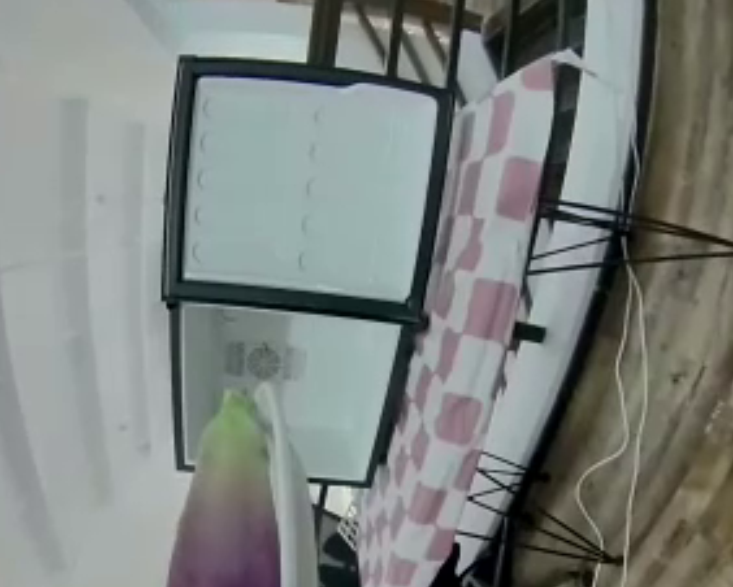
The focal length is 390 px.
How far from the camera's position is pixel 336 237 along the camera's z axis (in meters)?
0.693

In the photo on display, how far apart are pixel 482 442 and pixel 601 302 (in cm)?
93.1

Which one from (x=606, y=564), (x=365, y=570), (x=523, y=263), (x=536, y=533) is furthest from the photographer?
(x=536, y=533)

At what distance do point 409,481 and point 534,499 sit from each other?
0.948m

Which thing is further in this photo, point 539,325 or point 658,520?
point 539,325

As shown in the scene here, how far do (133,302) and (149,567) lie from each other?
3.327 metres

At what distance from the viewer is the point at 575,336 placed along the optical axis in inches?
52.41

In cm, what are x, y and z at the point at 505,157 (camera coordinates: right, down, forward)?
(19.6, -19.8, 57.7)

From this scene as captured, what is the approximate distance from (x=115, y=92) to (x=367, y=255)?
4.144m

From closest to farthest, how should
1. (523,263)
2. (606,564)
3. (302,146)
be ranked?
(523,263), (302,146), (606,564)

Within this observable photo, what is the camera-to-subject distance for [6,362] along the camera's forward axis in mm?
2717

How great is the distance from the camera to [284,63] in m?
0.647

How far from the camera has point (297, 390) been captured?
99.5 cm

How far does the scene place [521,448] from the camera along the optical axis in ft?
4.762

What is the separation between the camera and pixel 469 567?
1.282m

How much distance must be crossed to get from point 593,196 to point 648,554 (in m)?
1.151

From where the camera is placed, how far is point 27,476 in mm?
2732

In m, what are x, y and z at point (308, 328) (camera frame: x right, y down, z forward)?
(-0.142, 0.083, 0.969)

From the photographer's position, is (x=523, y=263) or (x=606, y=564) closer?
(x=523, y=263)

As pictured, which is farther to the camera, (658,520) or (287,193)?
(658,520)

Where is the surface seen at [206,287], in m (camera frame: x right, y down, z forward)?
(-0.274, -0.021, 0.662)

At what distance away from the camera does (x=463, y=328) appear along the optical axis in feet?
2.030

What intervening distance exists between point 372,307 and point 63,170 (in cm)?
434.2
